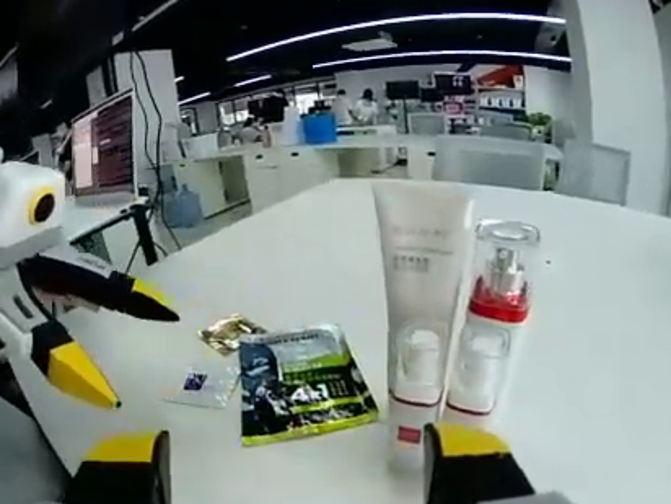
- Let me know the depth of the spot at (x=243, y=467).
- Somewhere near 21.9 centimeters.
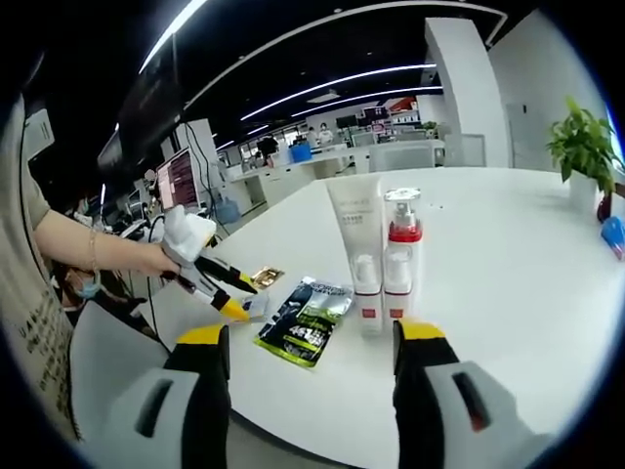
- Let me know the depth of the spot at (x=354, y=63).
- Somewhere near 304.5 centimeters.
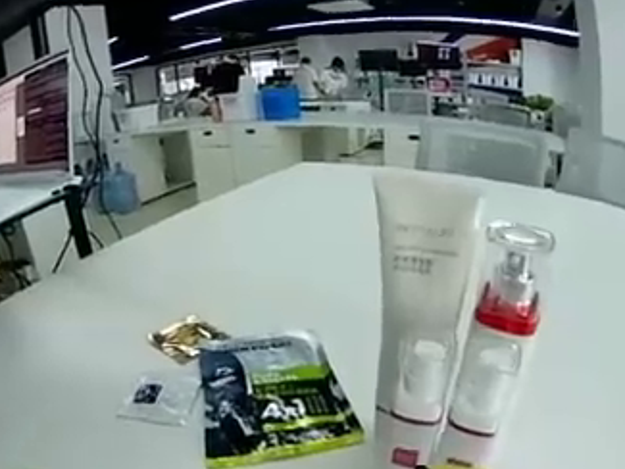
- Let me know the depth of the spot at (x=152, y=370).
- Somewhere near 34.6 centimeters.
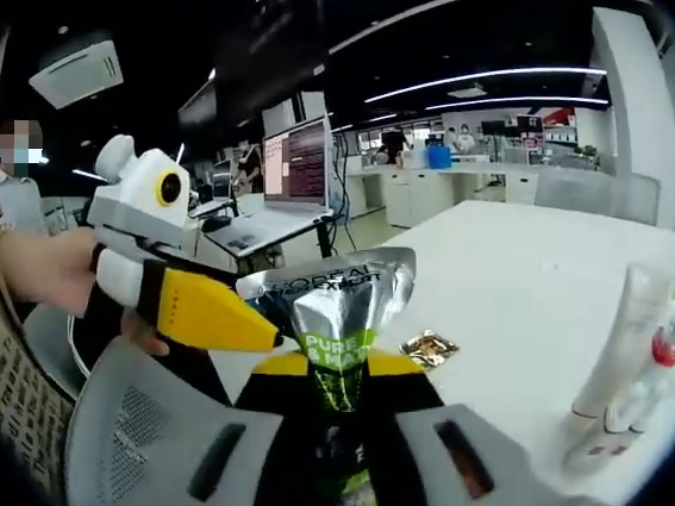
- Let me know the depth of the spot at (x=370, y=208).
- Somewhere near 402.1 centimeters.
